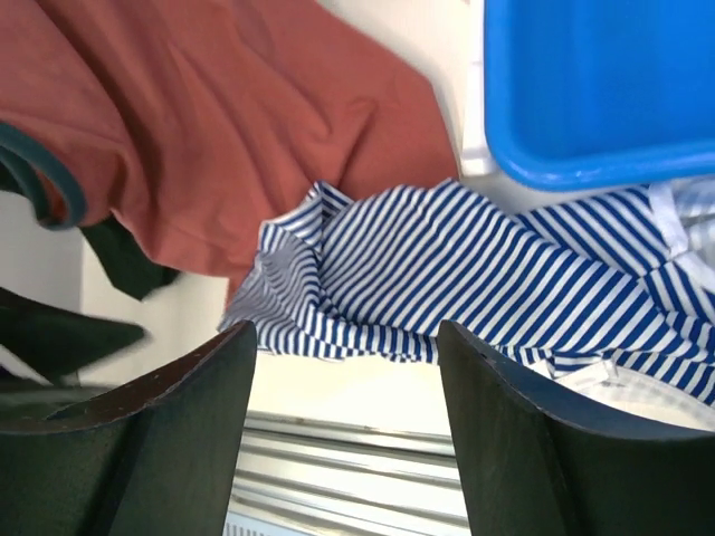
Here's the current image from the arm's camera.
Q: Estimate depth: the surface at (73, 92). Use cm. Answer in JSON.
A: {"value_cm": 35.6}
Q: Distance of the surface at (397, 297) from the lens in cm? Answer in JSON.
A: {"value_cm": 35.8}
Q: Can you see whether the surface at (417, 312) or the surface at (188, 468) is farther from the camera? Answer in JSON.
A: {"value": "surface at (417, 312)"}
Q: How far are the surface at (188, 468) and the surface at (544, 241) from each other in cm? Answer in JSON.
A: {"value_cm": 28.8}
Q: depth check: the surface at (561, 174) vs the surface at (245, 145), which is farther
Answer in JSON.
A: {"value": "surface at (245, 145)"}
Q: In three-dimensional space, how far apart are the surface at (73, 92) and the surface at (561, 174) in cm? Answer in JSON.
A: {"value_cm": 37.7}
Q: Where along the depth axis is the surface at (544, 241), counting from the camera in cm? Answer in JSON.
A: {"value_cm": 31.3}
